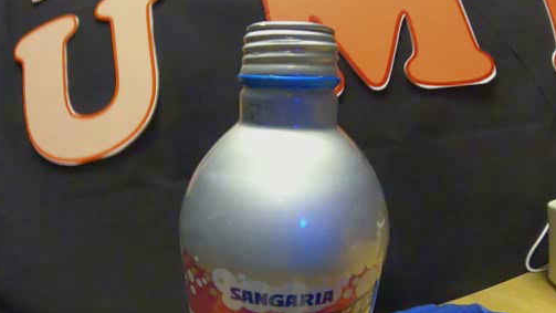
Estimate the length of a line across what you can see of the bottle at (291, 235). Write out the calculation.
Real size ≈ 5.3 cm
Edge pixels: (182, 249), (387, 224)
Size in the image = sqrt((387 - 182)^2 + (249 - 224)^2) = 207 px
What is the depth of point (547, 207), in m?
0.421
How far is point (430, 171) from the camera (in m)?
0.442
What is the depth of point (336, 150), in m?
0.085
